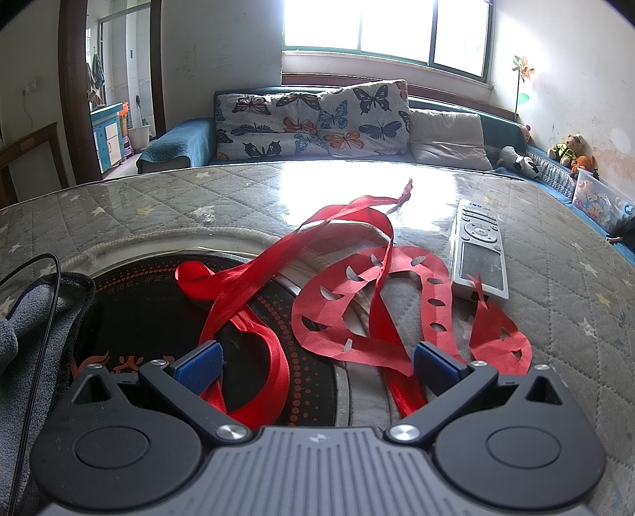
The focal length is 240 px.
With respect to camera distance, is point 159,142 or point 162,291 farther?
point 159,142

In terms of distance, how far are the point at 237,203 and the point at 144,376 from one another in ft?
0.889

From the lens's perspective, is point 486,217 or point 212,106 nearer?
point 486,217

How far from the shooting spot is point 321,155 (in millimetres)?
1023

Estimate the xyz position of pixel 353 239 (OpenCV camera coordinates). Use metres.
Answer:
(0.033, -0.017, 0.249)

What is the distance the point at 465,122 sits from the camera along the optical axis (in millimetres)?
1133

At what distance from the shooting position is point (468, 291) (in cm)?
18.5

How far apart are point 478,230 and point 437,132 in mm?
1140

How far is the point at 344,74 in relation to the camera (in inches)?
53.04

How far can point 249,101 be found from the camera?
0.969 meters

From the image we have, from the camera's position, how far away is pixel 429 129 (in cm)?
110.4

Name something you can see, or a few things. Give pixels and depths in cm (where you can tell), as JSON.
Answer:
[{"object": "grey remote control", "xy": [480, 250], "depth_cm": 22.1}, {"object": "grey cloth", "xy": [36, 330]}, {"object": "red satin ribbon", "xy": [254, 286], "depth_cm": 18.2}, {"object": "red paper cut-out", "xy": [397, 302], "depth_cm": 19.4}, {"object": "round black induction cooktop", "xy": [151, 302], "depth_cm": 17.2}, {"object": "sofa", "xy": [318, 119], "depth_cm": 101.3}]

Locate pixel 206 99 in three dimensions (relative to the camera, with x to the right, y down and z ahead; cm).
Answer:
(-56.8, -79.5, 103.5)

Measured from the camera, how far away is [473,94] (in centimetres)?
151.6

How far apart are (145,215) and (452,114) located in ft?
4.821

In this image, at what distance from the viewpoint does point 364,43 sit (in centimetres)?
134.8

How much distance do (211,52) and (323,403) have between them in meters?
1.424

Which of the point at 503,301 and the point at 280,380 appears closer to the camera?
the point at 280,380
